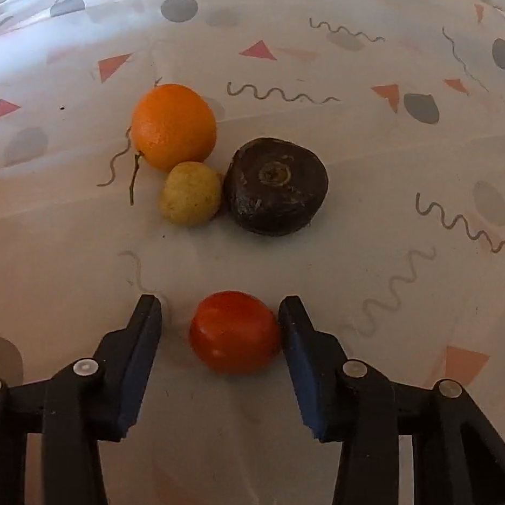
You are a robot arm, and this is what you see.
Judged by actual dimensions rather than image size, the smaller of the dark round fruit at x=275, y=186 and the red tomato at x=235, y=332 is the red tomato.
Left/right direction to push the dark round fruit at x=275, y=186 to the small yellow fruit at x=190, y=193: left.
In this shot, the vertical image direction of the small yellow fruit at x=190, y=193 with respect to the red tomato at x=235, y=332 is up.
